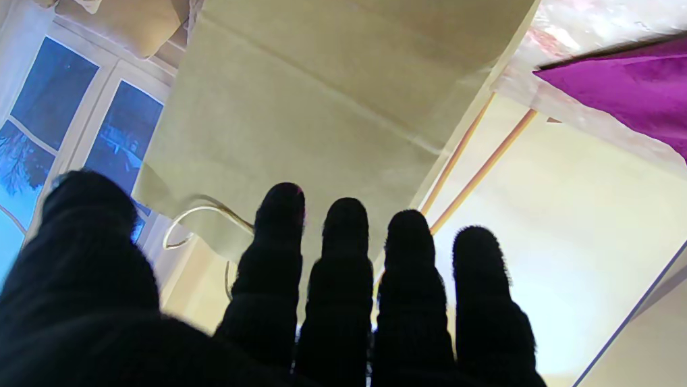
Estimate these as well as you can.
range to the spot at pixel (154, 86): 786 millimeters.
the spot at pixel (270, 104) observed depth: 257 millimeters.
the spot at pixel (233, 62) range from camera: 267 millimeters.
